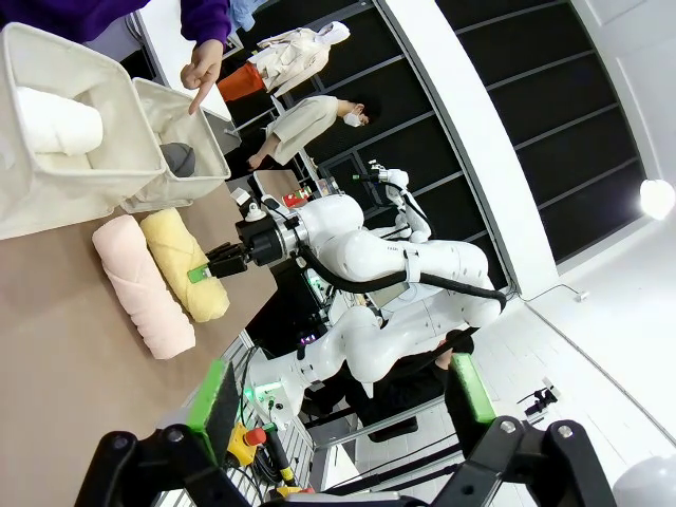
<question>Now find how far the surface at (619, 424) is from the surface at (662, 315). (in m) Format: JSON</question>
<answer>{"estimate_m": 1.22}</answer>
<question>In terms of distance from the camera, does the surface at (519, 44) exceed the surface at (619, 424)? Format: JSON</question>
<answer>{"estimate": true}</answer>
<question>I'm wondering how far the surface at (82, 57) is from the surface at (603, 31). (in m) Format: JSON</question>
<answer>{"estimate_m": 4.74}</answer>
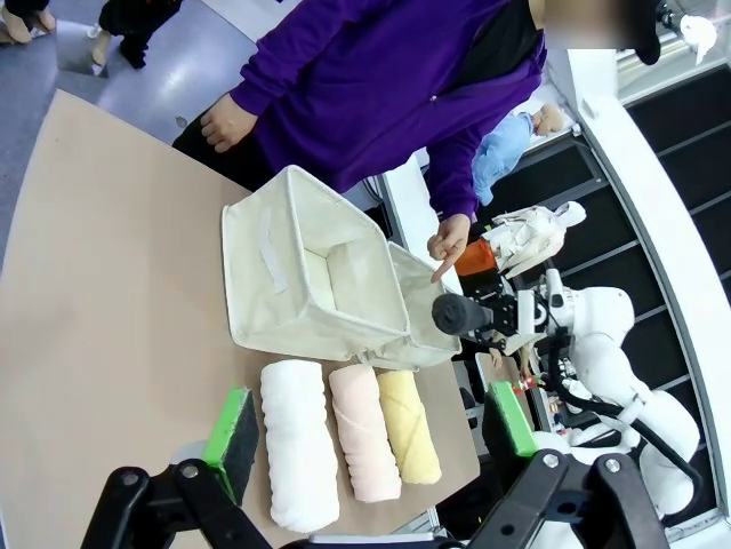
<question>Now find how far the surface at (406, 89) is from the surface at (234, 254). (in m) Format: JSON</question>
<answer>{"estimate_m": 0.37}</answer>
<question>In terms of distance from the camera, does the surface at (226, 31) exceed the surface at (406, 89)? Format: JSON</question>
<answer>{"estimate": true}</answer>
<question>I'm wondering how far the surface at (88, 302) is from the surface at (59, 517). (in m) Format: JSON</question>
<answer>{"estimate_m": 0.21}</answer>
